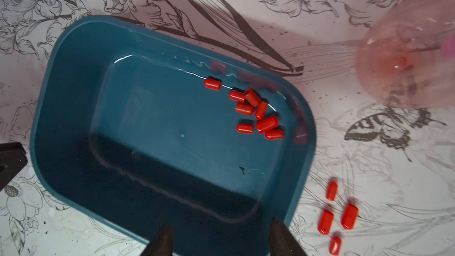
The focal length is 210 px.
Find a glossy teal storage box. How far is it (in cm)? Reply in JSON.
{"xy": [140, 153], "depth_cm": 24.5}
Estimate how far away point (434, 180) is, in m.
0.205
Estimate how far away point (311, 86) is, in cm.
21.9
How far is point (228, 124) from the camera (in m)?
0.230
